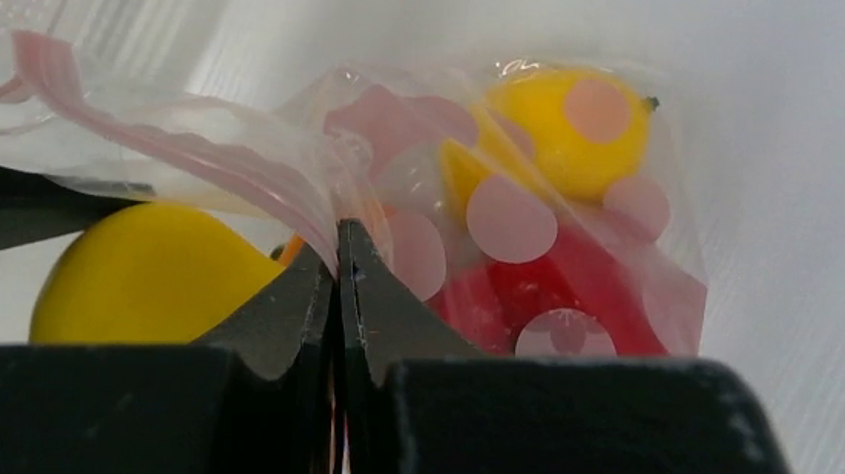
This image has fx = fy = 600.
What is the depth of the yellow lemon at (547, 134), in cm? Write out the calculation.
Physical size ~ 5.5 cm
Endpoints: (542, 71), (553, 189)
Apparent size = sqrt((553 - 542)**2 + (189 - 71)**2) = 119 px
Distance from the camera = focal length * physical size / apparent size = 600 * 5.5 / 119 = 27.7 cm
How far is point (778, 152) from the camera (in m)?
0.26
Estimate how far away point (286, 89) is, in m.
0.32
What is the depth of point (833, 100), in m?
0.26
